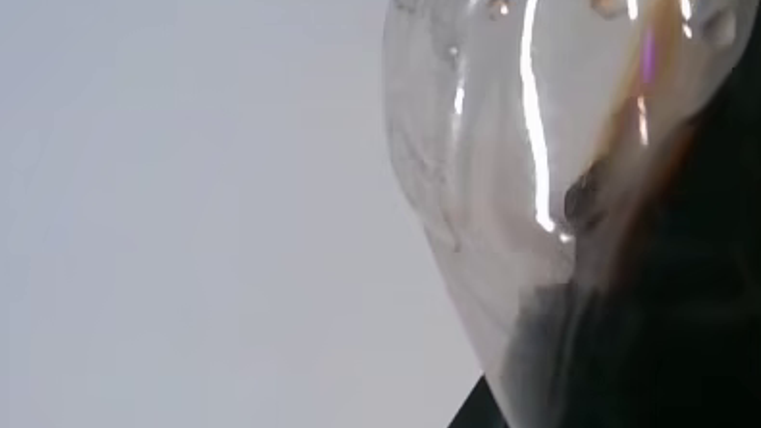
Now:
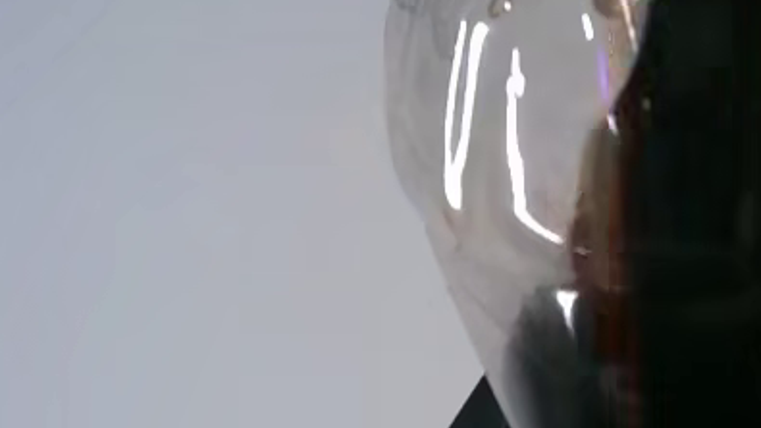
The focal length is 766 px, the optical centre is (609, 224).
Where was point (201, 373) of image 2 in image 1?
[104, 216]
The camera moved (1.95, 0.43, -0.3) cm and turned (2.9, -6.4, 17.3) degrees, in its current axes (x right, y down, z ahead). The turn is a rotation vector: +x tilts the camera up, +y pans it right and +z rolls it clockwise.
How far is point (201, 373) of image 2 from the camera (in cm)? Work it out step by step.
Match in image 1: (104, 216)
Lens distortion: too large to triangulate
Depth ≈ 36.8 cm
